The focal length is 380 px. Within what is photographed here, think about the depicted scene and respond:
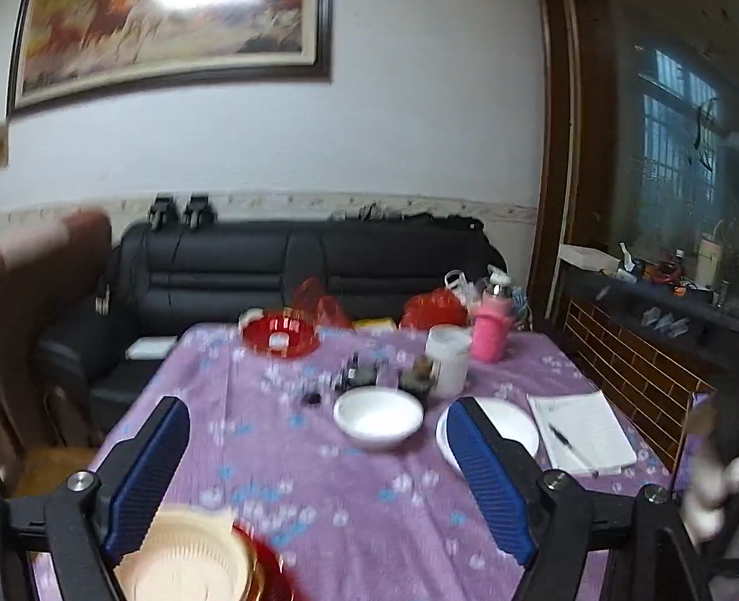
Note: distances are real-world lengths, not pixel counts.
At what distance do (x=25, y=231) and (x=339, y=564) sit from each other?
155.7cm

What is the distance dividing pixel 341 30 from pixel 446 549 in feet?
6.592

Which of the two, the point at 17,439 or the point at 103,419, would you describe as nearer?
the point at 17,439

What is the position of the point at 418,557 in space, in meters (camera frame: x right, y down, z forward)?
(0.066, 0.291, 0.364)

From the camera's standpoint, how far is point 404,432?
0.516 meters

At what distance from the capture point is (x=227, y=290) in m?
1.586

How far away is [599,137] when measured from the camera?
4.561ft

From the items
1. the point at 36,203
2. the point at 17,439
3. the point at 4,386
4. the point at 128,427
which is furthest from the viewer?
the point at 36,203

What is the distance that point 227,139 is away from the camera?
1648mm

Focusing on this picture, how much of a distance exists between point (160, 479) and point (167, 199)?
186.6 centimetres

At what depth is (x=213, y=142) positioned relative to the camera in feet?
5.381

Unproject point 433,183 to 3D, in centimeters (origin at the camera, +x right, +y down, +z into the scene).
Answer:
(34.3, -60.0, 189.9)

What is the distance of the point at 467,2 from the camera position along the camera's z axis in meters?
1.576

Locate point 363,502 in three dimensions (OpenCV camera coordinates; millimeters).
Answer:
(-1, 257, 442)

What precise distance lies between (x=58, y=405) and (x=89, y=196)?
1149mm

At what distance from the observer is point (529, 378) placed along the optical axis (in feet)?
2.468

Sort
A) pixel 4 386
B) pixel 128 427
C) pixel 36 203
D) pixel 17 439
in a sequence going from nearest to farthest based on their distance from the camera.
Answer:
1. pixel 128 427
2. pixel 17 439
3. pixel 4 386
4. pixel 36 203

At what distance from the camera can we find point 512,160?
192.0 cm

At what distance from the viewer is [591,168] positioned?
144.5 centimetres

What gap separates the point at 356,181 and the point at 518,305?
0.971 meters

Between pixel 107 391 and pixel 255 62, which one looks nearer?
pixel 107 391

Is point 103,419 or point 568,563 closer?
point 568,563

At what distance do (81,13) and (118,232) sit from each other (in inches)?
53.33
